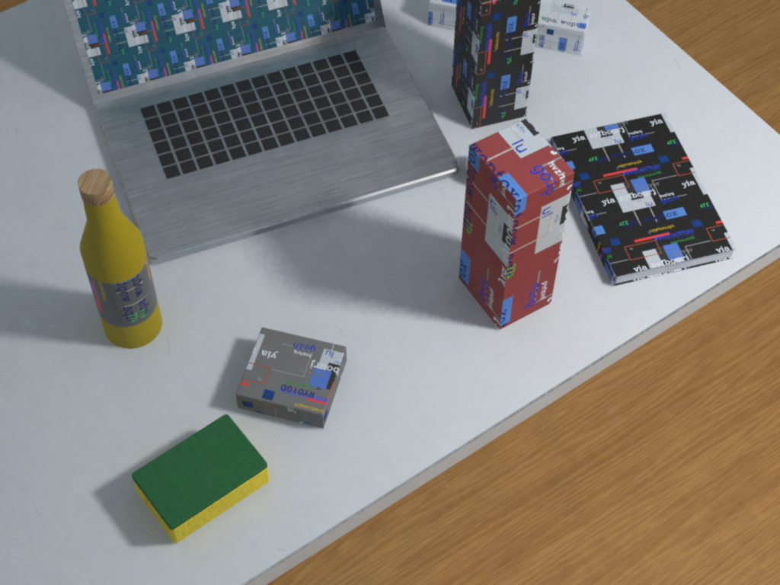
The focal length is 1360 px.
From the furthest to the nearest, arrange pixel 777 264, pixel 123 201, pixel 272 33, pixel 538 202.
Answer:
pixel 777 264 > pixel 272 33 > pixel 123 201 > pixel 538 202

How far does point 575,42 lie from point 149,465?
0.72 metres

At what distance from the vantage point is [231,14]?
1578 millimetres

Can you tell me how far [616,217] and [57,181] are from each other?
0.62m

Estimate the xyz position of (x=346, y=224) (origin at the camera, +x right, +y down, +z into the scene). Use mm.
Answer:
(-48, -74, 1483)

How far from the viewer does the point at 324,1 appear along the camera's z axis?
1.61 meters

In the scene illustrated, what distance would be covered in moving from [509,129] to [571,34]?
377 millimetres

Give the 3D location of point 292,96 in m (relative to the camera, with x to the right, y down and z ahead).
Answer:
(-0.112, -0.227, 1.574)

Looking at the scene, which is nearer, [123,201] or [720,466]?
[123,201]

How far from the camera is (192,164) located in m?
1.51

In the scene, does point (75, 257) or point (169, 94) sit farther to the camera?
point (169, 94)

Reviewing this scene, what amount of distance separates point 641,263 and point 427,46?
0.40 m

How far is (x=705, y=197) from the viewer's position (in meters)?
1.48

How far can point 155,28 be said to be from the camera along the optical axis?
1.56 m

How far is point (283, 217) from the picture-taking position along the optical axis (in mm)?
1473

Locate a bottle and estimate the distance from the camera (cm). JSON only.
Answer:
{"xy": [117, 266], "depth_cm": 127.6}

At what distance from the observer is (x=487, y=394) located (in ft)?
4.46

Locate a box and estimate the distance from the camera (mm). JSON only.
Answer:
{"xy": [292, 377], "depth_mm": 1339}

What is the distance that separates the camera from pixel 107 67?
1.55 meters
